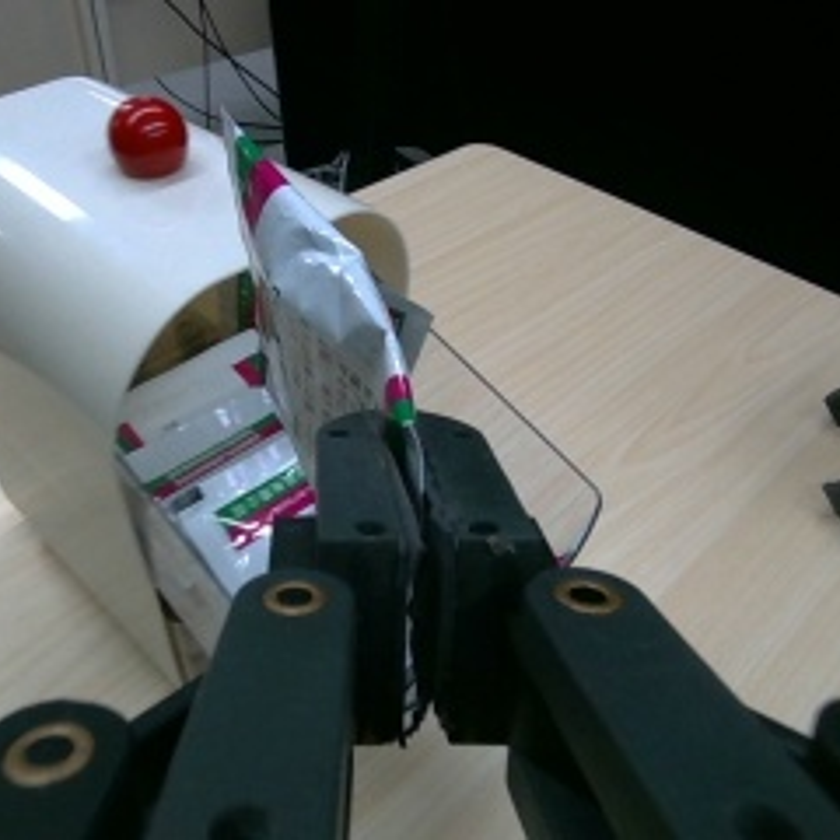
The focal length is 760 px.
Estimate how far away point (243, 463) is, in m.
0.238
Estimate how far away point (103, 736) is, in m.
0.057
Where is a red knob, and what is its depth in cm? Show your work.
Position in the image: (148, 134)
Edge pixels: (148, 99), (148, 180)
Size in pixels = 180 - 99 = 81 px
Real size ~ 2.5 cm
Depth = focal length * real size / size in pixels = 760 * 2.5 / 81 = 23.5 cm
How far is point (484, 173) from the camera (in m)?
0.714
